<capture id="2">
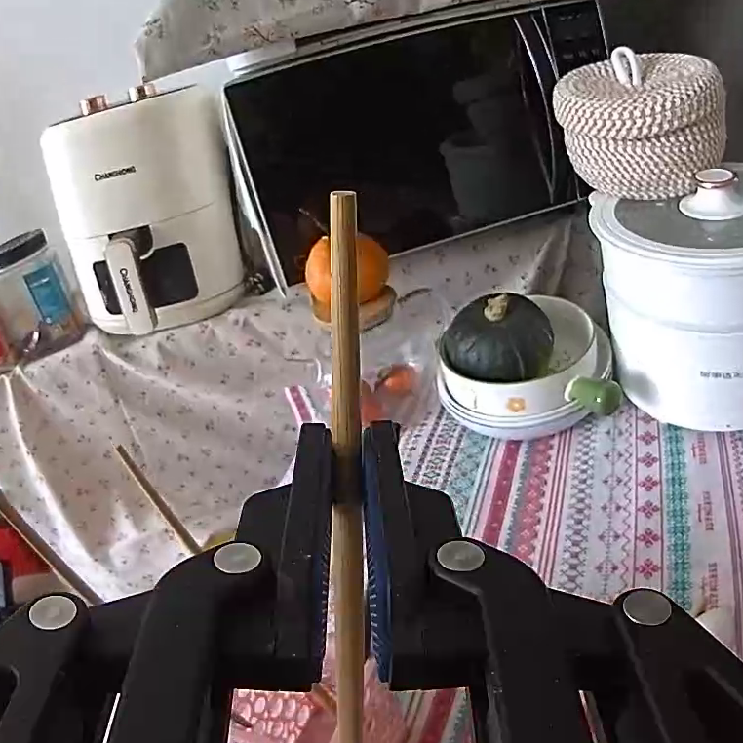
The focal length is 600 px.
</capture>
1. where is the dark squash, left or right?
right
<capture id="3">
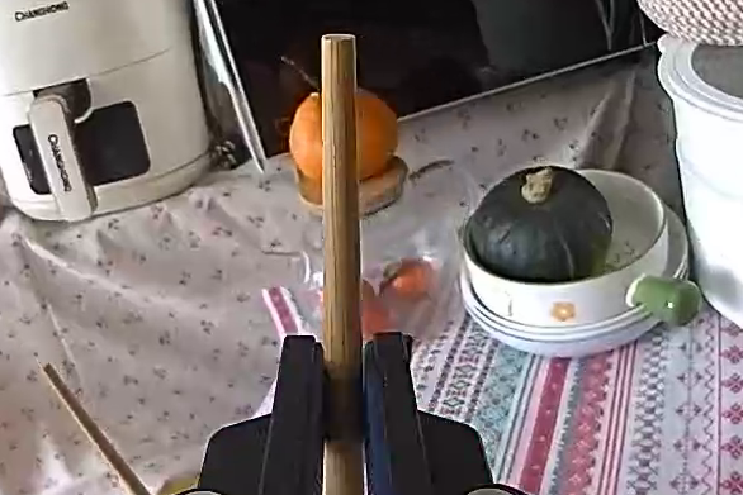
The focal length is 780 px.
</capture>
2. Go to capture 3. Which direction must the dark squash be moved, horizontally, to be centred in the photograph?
left
